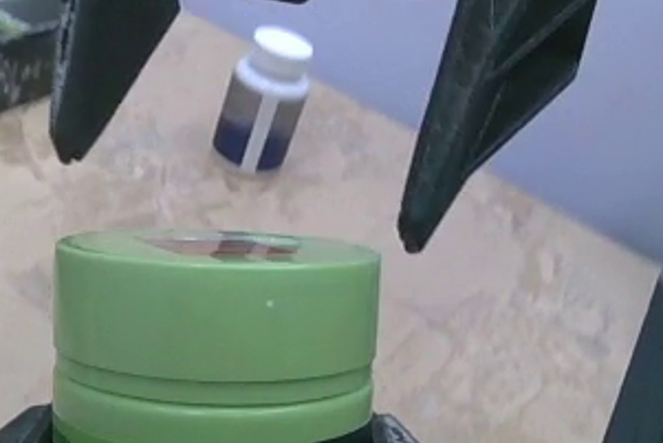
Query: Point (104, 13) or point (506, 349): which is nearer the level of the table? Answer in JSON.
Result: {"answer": "point (506, 349)"}
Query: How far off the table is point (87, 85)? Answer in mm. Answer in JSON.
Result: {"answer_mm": 189}
